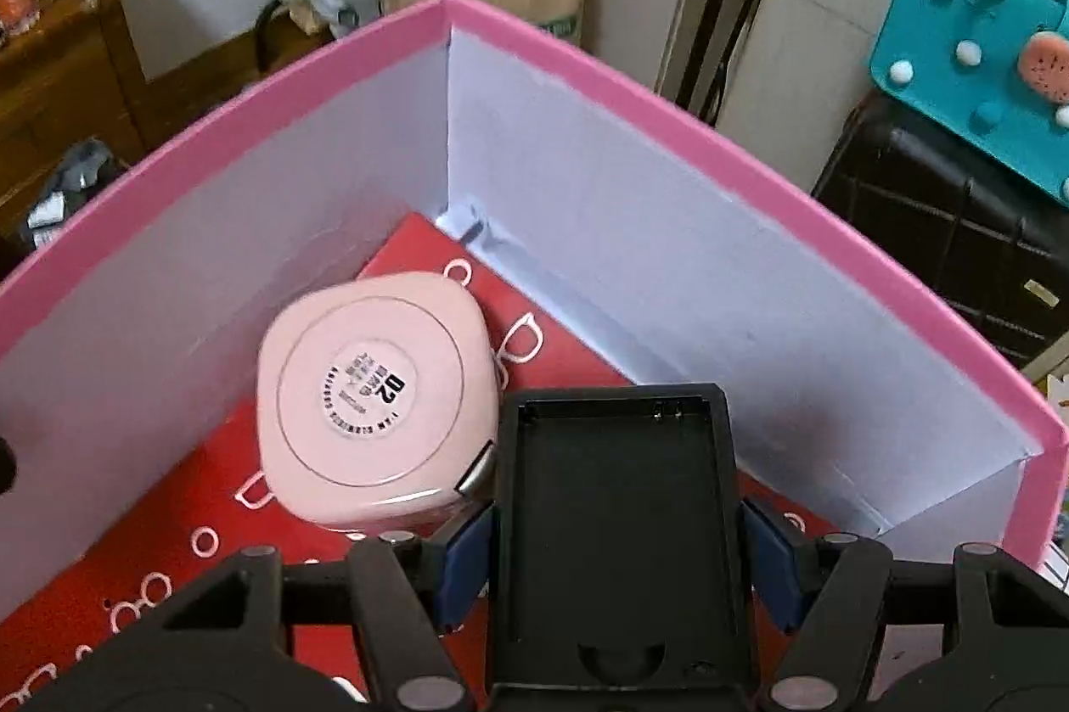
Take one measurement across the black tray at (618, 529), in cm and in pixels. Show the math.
Actual size ~ 5.1 cm
Opposite edges: (494, 538), (742, 538)
Size in pixels = 742 - 494 = 248 px
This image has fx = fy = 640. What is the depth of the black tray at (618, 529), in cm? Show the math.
Distance from the camera = focal length * actual size / size in pixels = 640 * 5.1 / 248 = 13.2 cm
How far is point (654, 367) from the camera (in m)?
0.209
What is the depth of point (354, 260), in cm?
20.5
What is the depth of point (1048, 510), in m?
0.114
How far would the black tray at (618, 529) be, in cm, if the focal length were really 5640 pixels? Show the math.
Distance from the camera = focal length * actual size / size in pixels = 5640 * 5.1 / 248 = 116.0 cm
